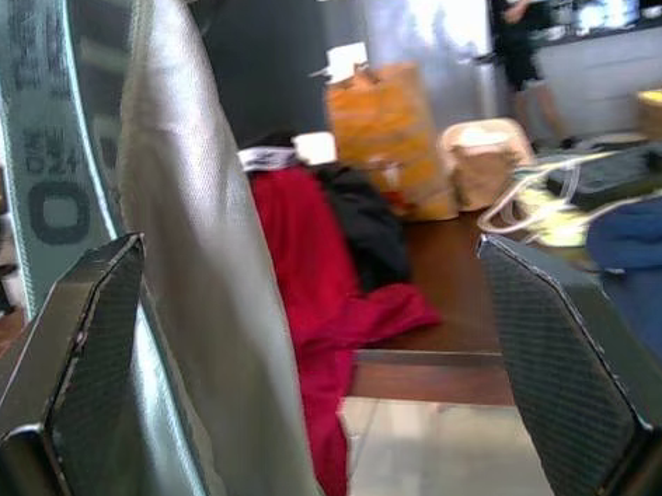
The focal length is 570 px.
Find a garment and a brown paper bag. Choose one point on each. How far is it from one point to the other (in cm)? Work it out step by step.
Garment: at (331, 321), depth ~ 62.7 cm
Brown paper bag: at (377, 109), depth ~ 90.1 cm
Gap across the image ~ 28.3 cm
Depth gap = 90.1 - 62.7 = 27.4 cm
Straight-line distance = sqrt(gap across the image**2 + depth gap**2) = sqrt(28.3**2 + 27.4**2) = 39.4 cm
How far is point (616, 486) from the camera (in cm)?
7.0
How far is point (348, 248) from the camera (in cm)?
72.5
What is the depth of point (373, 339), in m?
0.62
